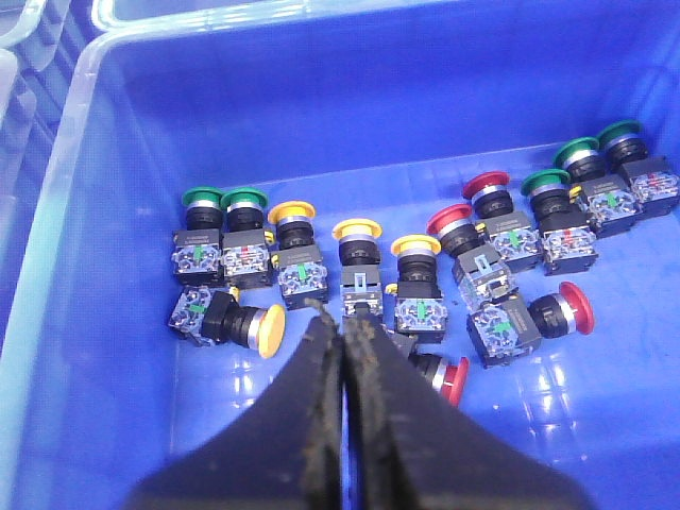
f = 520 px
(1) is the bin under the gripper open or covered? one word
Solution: Open
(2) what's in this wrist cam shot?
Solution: A dark gripper reaches into a blue bin holding push buttons with green, yellow and red caps, with part of another bin visible at the left.
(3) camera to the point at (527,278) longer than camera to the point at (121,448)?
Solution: Yes.
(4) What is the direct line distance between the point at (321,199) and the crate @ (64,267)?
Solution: 232 mm.
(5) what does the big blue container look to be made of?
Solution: Smooth, shiny plastic
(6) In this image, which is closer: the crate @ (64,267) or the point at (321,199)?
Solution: The crate @ (64,267).
